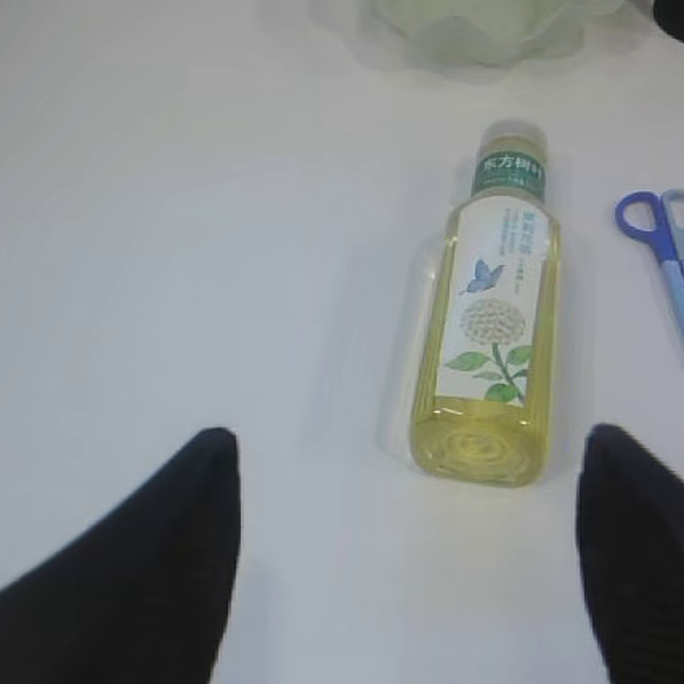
> Check whether the width of the bottle at <480, 411> is under 20 mm.
(A) Yes
(B) No
B
> Work out how far the bottle at <480, 411> is from the camera's viewpoint.
(A) 488 mm
(B) 217 mm
(C) 732 mm
(D) 326 mm
D
> Estimate the distance from the camera to the blue scissors.
(A) 100 mm
(B) 47 mm
(C) 212 mm
(D) 448 mm
D
